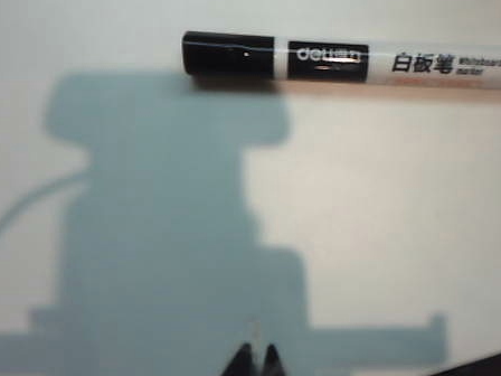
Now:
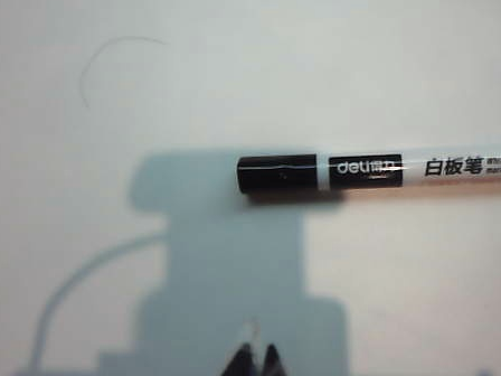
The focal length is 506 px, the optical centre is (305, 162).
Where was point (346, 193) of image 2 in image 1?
[305, 84]
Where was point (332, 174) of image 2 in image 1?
[291, 60]
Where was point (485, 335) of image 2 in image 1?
[433, 242]
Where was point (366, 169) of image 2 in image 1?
[329, 58]
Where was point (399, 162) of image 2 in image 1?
[366, 54]
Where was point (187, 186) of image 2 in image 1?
[124, 61]
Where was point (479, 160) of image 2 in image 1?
[450, 59]
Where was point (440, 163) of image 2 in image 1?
[409, 59]
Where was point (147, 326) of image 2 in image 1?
[72, 212]
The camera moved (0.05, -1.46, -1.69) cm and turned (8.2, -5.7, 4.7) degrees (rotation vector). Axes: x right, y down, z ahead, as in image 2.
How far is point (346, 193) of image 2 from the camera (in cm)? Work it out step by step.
In image 1: (305, 84)
Lens distortion: small
With the camera's turn undone = (305, 84) rotated by (-8.2, 5.7, -4.7) degrees = (352, 155)
Parallax in y = 155 - 193 = -38 px
Pixels from centre = 155 - 162 = -7 px
Depth = (focal length * move down - pixels from centre * move ahead) / parallax = (506 * (-1.46) - (-7) * (-1.69)) / (-38) = (-738.76 - 11.83) / (-38) = -750.59 / (-38) = 19.8 cm
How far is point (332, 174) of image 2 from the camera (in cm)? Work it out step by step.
In image 1: (291, 60)
Lens distortion: small
With the camera's turn undone = (291, 60) rotated by (-8.2, 5.7, -4.7) degrees = (336, 133)
Parallax in y = 133 - 174 = -41 px
Pixels from centre = 133 - 162 = -29 px
Depth = (focal length * move down - pixels from centre * move ahead) / parallax = (506 * (-1.46) - (-29) * (-1.69)) / (-41) = (-738.76 - 49.01) / (-41) = -787.77 / (-41) = 19.2 cm
